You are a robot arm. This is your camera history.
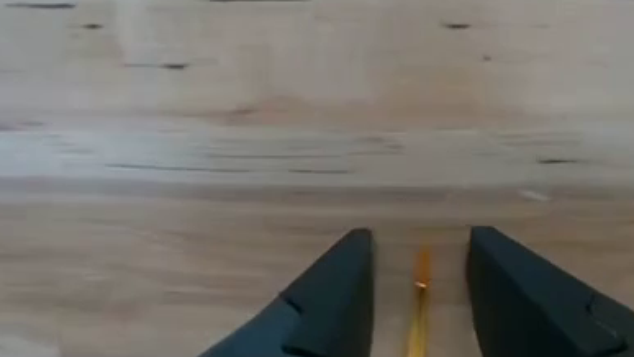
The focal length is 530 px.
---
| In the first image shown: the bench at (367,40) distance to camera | 101 millimetres. |
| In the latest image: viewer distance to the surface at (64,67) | 115 millimetres. |
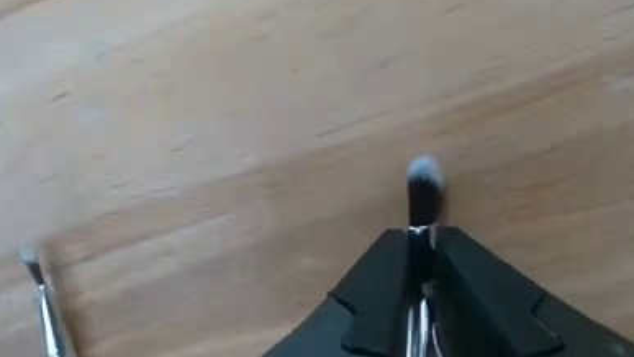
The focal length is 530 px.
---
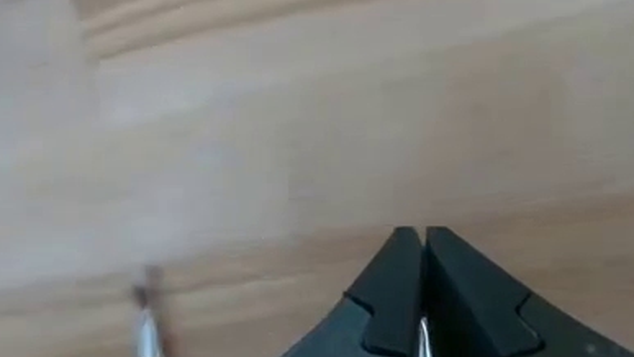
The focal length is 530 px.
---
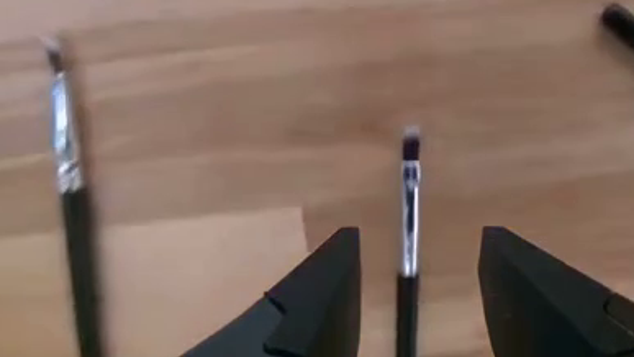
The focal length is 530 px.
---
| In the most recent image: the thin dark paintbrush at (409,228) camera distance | 146 millimetres. |
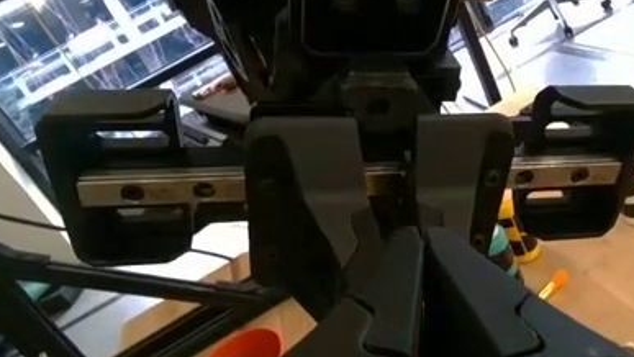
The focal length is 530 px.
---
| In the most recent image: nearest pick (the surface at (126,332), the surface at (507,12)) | The surface at (126,332). |
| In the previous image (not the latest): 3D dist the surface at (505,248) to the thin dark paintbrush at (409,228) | 58 millimetres. |
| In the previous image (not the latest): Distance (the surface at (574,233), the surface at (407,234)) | 47 millimetres. |
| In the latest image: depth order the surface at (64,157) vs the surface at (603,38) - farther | The surface at (603,38). |
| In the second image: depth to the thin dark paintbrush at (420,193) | 109 millimetres. |
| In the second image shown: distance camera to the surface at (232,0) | 116 millimetres. |
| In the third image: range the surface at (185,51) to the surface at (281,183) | 39 millimetres. |
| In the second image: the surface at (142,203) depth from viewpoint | 130 millimetres. |
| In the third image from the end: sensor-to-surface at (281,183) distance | 127 millimetres. |
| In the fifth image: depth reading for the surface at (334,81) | 169 millimetres. |
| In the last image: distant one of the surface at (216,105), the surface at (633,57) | The surface at (633,57). |
